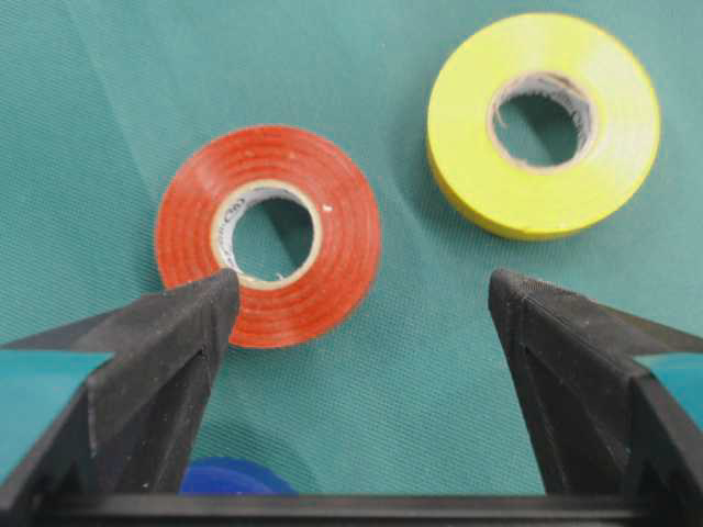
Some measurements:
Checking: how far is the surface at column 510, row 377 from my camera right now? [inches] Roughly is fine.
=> About 9 inches
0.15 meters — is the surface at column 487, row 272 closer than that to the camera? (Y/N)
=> N
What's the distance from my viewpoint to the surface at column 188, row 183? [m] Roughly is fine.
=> About 0.23 meters
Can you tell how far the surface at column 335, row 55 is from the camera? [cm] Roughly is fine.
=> About 26 centimeters
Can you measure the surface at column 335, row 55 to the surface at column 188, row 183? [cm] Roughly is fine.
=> About 7 centimeters
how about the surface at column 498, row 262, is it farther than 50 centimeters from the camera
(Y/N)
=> N
